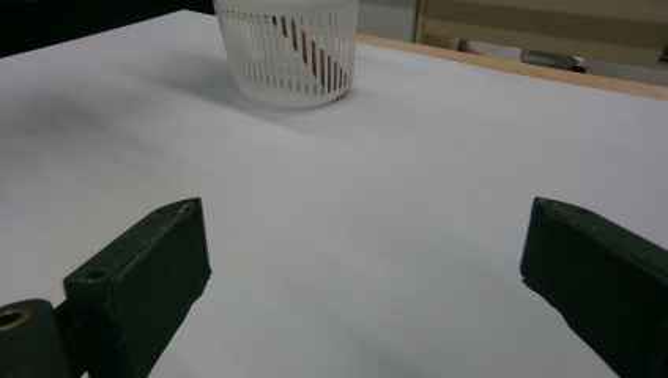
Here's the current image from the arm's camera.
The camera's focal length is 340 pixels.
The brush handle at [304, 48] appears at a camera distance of 11.1in.
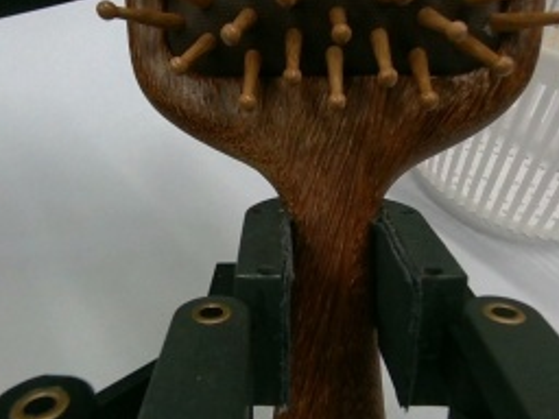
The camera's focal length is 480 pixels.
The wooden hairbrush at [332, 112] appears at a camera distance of 3.5in.
